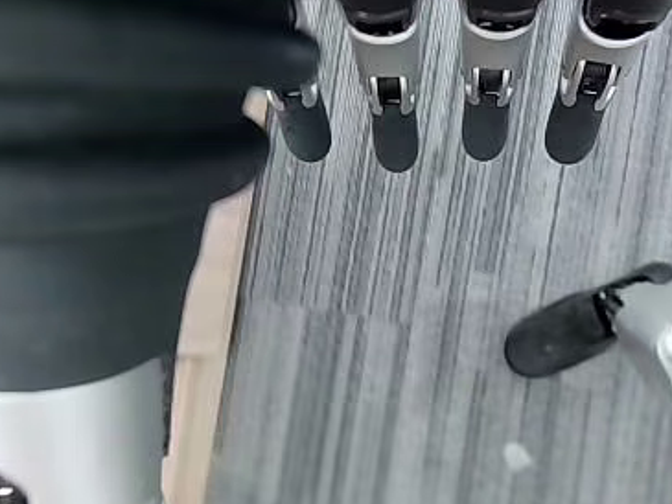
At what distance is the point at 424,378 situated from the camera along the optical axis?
60.9cm

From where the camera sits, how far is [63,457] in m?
0.075

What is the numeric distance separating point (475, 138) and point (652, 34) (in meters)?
0.512

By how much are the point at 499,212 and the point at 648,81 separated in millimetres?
195

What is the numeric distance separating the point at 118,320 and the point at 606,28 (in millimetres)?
113

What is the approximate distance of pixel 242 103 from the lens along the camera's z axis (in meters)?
0.067

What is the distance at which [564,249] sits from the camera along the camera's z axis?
1.918ft

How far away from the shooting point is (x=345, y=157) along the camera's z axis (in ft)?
2.160

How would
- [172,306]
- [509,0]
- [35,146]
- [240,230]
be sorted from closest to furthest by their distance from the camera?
1. [35,146]
2. [172,306]
3. [509,0]
4. [240,230]

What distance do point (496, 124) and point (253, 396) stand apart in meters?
0.540

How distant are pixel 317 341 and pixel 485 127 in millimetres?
488

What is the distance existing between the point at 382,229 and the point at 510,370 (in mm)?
204

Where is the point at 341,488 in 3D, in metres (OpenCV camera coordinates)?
(0.006, 0.258, 0.620)

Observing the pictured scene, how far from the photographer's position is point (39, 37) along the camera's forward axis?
0.048m

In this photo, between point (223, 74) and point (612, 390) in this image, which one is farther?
point (612, 390)

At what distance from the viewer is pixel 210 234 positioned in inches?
23.03

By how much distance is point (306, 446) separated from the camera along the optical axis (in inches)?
25.03

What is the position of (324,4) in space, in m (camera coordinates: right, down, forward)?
(-0.011, -0.282, 0.683)

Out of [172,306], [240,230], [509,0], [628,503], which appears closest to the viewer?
[172,306]

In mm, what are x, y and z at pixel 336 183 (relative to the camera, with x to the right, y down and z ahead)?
(0, -77, 658)

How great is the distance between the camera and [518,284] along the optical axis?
0.593 metres

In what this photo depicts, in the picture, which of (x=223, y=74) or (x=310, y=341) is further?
(x=310, y=341)

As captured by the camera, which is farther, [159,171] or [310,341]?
[310,341]
